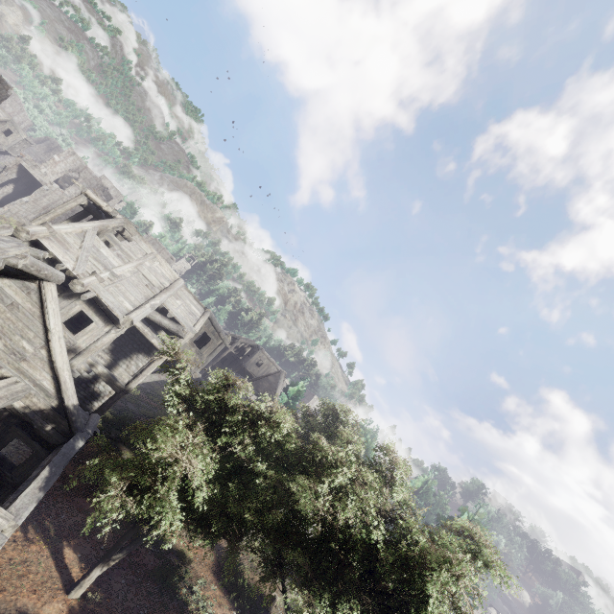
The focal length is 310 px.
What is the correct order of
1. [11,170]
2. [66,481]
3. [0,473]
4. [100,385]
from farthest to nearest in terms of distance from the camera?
[11,170] → [100,385] → [66,481] → [0,473]

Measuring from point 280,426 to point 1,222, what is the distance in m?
43.0

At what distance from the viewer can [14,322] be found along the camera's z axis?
934 centimetres

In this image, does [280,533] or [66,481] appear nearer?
[280,533]

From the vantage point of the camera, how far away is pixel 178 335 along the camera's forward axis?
16.6 meters

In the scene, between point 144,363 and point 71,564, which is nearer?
point 71,564

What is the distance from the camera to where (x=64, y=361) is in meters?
9.74

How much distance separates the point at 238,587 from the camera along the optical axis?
13359 mm

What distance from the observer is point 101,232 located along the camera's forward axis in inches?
637

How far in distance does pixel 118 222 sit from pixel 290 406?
33.2 meters

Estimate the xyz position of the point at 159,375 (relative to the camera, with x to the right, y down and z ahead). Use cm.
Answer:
(-886, 413, 1847)

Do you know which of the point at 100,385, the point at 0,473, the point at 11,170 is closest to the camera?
the point at 0,473

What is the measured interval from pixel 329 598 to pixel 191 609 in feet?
21.4

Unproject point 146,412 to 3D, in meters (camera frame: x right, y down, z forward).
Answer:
(-12.19, 7.97, 23.30)

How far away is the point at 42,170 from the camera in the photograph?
38562 mm

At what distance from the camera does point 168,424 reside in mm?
8070

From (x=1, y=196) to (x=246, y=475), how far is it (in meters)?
49.0

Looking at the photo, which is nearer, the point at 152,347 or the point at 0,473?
the point at 0,473

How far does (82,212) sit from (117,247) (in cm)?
577

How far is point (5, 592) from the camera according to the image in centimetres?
788

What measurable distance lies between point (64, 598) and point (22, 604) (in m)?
1.01

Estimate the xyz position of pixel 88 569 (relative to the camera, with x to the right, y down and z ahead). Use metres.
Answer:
(-6.96, 8.37, 9.80)

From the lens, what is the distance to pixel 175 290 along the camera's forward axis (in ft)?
56.4
